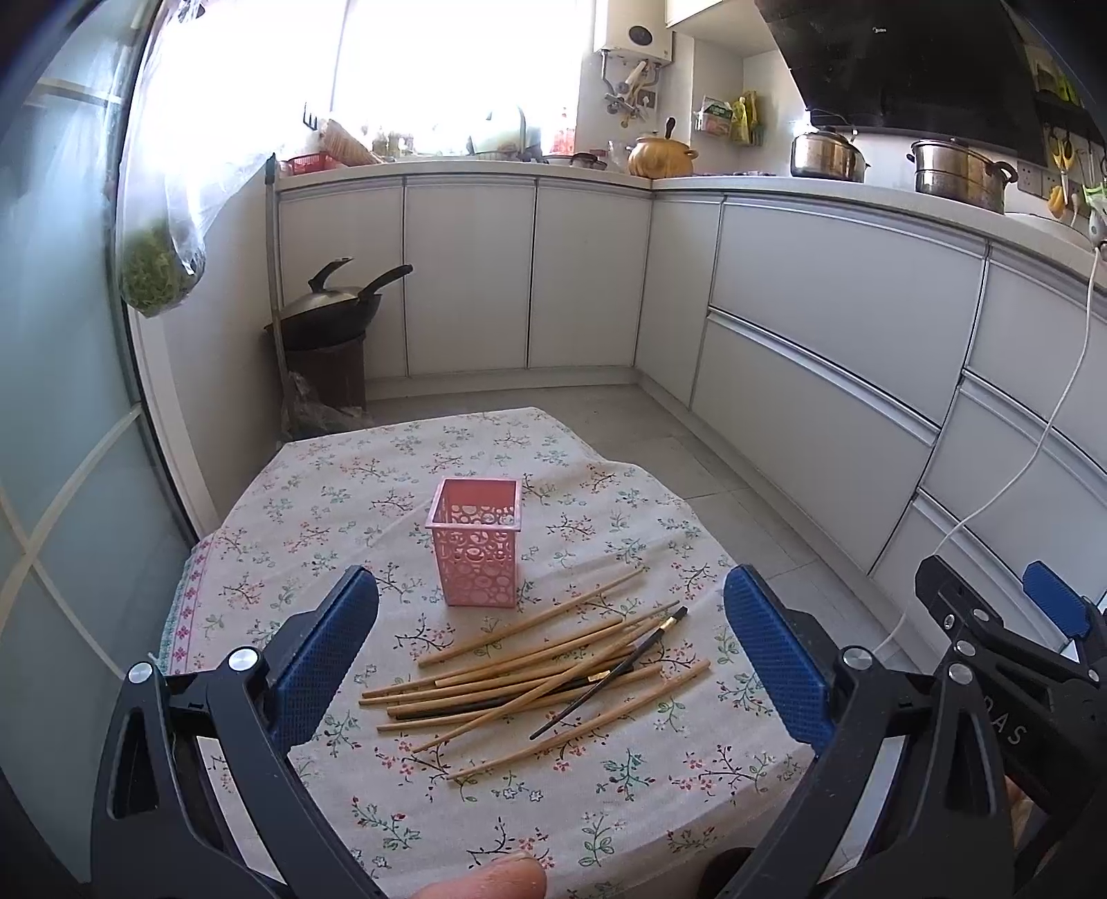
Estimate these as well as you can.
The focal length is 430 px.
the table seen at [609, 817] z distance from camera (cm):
21.1
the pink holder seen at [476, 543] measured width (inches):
2.8
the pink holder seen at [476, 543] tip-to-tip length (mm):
121
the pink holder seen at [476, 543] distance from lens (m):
0.340
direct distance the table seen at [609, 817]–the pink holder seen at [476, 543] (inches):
9.5
